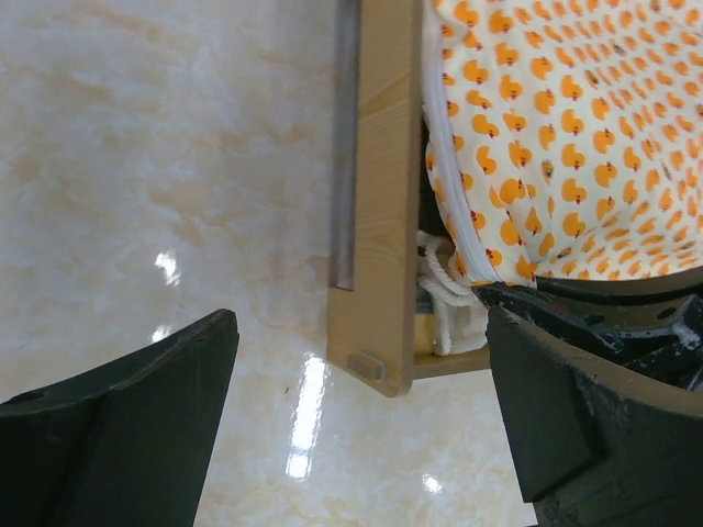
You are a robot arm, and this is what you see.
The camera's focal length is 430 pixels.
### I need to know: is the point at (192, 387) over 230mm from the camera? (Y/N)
N

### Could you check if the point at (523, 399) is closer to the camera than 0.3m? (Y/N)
Y

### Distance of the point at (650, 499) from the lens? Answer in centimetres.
~6.6cm

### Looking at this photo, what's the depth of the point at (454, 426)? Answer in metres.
~0.424m

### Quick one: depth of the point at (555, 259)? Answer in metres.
~0.274m

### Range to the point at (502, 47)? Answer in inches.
~10.3in

